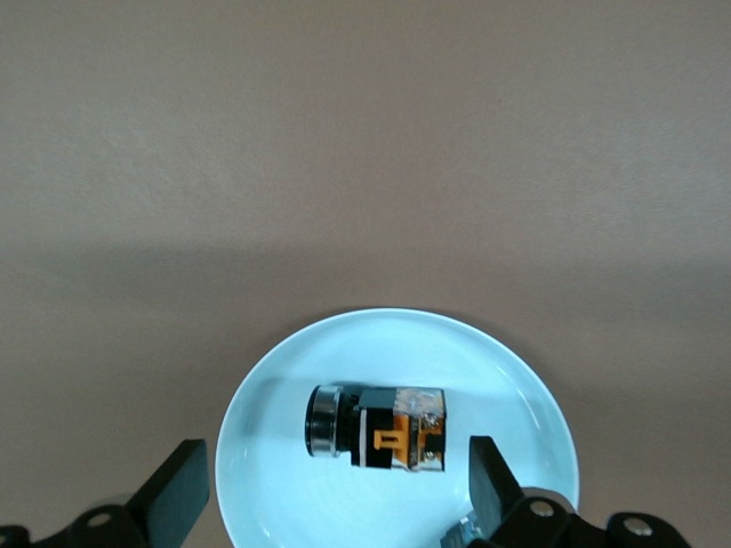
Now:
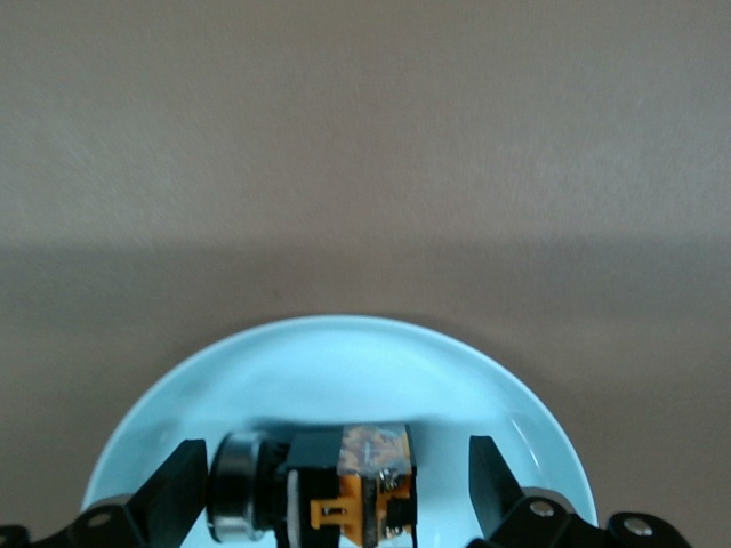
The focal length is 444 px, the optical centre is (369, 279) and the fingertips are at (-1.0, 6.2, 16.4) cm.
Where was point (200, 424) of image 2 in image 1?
[298, 379]
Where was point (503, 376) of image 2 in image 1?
[515, 361]
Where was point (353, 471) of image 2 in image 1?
[404, 412]
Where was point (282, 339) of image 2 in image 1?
[356, 323]
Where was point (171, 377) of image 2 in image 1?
[282, 345]
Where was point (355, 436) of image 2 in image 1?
[405, 394]
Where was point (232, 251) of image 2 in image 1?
[322, 259]
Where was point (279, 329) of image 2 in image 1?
[354, 316]
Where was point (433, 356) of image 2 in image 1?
[465, 343]
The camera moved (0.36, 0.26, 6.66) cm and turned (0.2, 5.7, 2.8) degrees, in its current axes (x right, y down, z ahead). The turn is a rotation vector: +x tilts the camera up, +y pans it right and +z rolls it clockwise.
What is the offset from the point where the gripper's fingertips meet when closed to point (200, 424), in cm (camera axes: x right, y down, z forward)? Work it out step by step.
In image 1: (298, 379)
Lens distortion: small
Without the rotation = (298, 379) rotated by (-0.2, -5.7, -2.8) degrees = (257, 387)
Disparity in x = 257 - 200 = 57 px
Pixels from centre = 257 - 369 = -112 px
Depth = (focal length * move right - pixels from centre * move ahead) / disparity = (444 * 0.36 - (-112) * 6.66) / 57 = (159.84 - (-745.92)) / 57 = 905.76 / 57 = 15.9 cm
Right of the camera = (x - centre x) * depth / focal length = (200 - 369) * 15.9 / 444 = -6.1 cm
Down from the camera = (y - centre y) * depth / focal length = (424 - 279) * 15.9 / 444 = 5.2 cm
From the fingertips = (right, down, depth) - fingertips = (-6.1, 5.2, 15.9) - (-1.0, 6.2, 16.4) = (-5.1, -1.0, -0.5) cm
Is that point where the fingertips would close? no
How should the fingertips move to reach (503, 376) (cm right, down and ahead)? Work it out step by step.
In image 1: (515, 361)
Lens distortion: small
Without the rotation = (515, 361) rotated by (-0.2, -5.7, -2.8) degrees = (471, 354)
Disparity in x = 471 - 503 = -32 px
Pixels from centre = 471 - 369 = 102 px
Depth = (focal length * move right - pixels from centre * move ahead) / disparity = (444 * 0.36 - 102 * 6.66) / (-32) = (159.84 - 679.32) / (-32) = -519.48 / (-32) = 16.2 cm
Right of the camera = (x - centre x) * depth / focal length = (503 - 369) * 16.2 / 444 = 4.9 cm
Down from the camera = (y - centre y) * depth / focal length = (376 - 279) * 16.2 / 444 = 3.5 cm
From the fingertips = (right, down, depth) - fingertips = (4.9, 3.5, 16.2) - (-1.0, 6.2, 16.4) = (5.9, -2.7, -0.2) cm
Is that point where the fingertips would close? no
